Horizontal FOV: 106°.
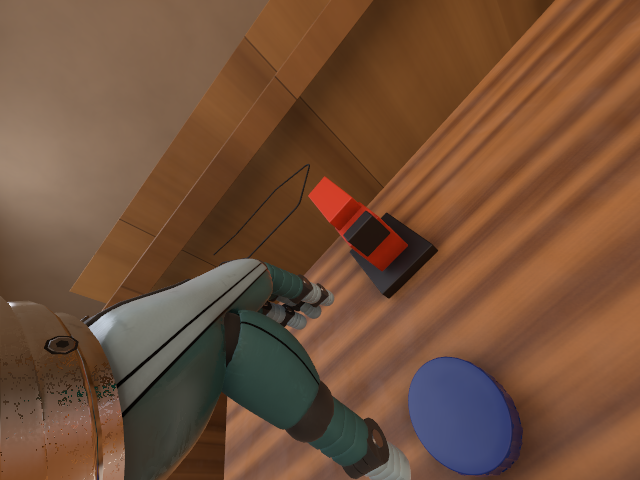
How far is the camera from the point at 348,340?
0.35 meters

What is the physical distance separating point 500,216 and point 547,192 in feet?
0.15

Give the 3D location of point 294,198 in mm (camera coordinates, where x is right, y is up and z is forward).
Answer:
(-130, 211, 1233)

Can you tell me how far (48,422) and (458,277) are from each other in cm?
31.7

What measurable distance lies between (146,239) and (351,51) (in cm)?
122.3

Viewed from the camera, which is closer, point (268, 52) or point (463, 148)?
point (463, 148)

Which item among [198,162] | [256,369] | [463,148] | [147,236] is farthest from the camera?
[147,236]

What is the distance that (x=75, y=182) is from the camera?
1.21m

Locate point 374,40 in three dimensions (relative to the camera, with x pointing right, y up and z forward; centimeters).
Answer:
(22.8, 83.6, 101.8)

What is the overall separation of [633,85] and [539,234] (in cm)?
18.9

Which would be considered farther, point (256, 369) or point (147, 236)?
point (147, 236)

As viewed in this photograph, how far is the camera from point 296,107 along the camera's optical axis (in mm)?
1049

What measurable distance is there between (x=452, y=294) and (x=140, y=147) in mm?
1508

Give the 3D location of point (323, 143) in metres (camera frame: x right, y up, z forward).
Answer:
(0.017, 0.457, 1.150)

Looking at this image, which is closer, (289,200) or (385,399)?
(385,399)

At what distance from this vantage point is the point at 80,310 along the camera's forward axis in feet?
4.95

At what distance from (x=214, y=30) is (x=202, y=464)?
205.1 cm

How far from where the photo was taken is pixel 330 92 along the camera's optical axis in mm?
1060

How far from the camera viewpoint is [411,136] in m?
1.26

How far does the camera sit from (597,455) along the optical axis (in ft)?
0.52

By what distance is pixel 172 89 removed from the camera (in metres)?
1.15

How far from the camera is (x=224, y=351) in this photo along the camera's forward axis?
68 millimetres

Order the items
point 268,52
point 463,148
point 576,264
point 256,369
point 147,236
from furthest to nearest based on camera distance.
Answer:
point 147,236 > point 268,52 > point 463,148 > point 576,264 > point 256,369
